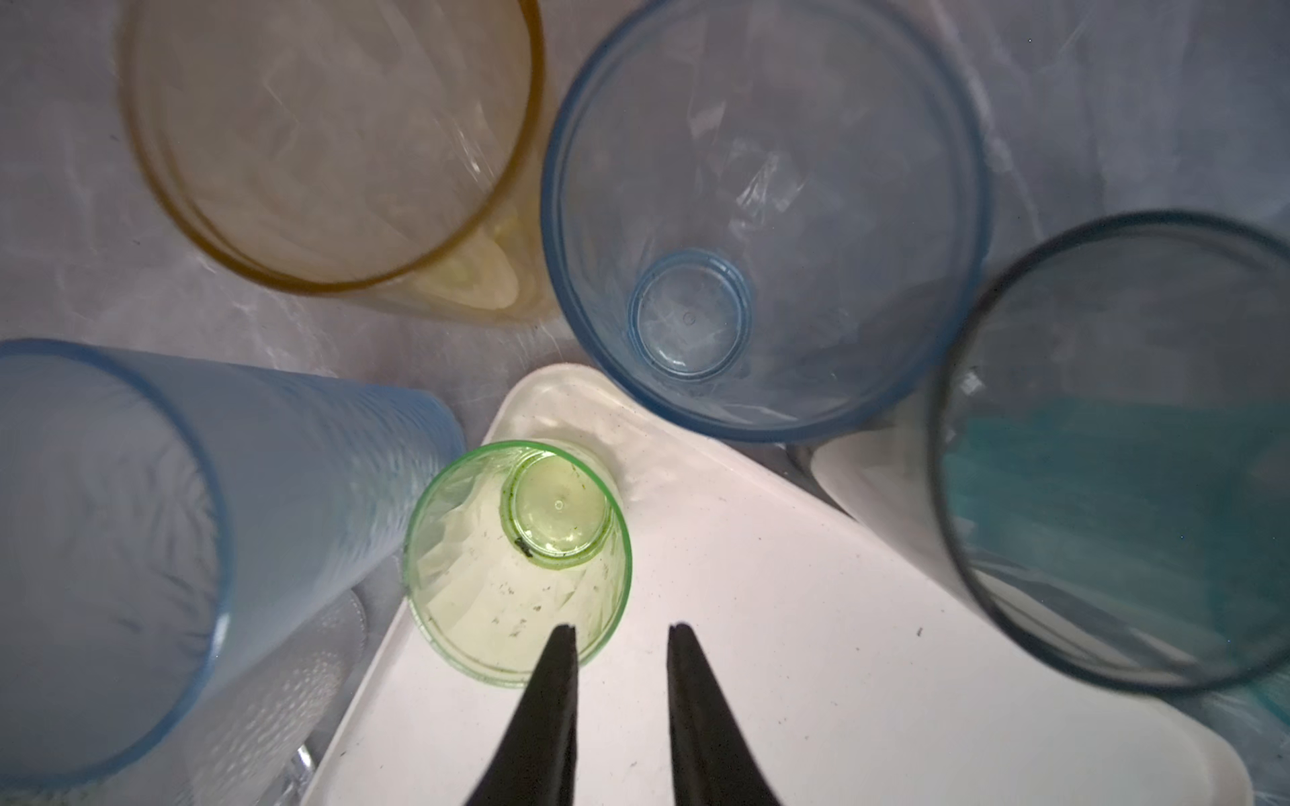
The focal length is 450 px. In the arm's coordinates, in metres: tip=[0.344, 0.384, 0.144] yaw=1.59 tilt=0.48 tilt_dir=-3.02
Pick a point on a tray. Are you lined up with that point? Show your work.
Tray: pixel (889, 703)
Spot straight below the gripper: (639, 503)
Gap right in the picture ≈ 0.119 m
Gap up in the picture ≈ -0.089 m
Picture right, in the arm's axes = (cos(yaw), sin(yaw)) = (cos(1.59), sin(1.59)) = (-0.019, 1.000)
Picture up, in the arm's axes = (-sin(yaw), cos(yaw)) = (-1.000, -0.019)
Move = gap right × picture right + gap up × picture up = 0.119 × (-0.019, 1.000) + (-0.089) × (-1.000, -0.019) = (0.087, 0.121) m
Target = tip + move = (0.344, 0.384) + (0.087, 0.121) = (0.431, 0.505) m
Length of the move = √(0.087² + 0.121²) = 0.149 m
Lined up (within 0.02 m)? 0.149 ≥ 0.02, so no
